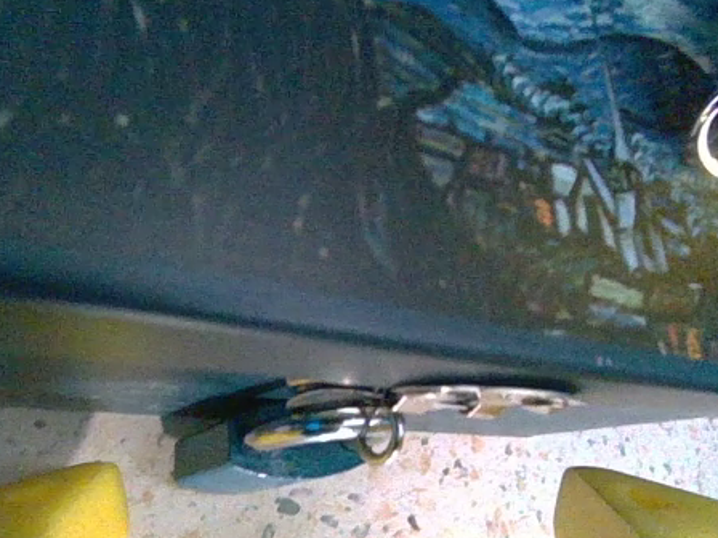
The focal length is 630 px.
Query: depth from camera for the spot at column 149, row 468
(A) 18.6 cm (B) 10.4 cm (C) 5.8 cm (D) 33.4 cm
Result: (B) 10.4 cm
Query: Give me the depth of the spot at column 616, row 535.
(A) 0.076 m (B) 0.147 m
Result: (A) 0.076 m
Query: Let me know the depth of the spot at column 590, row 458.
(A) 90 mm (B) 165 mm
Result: (B) 165 mm
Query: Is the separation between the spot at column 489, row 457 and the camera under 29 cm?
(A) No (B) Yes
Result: (B) Yes
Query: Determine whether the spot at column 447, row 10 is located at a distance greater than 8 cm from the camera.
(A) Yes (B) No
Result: (B) No
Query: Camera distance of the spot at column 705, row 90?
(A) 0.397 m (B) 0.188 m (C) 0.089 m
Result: (C) 0.089 m
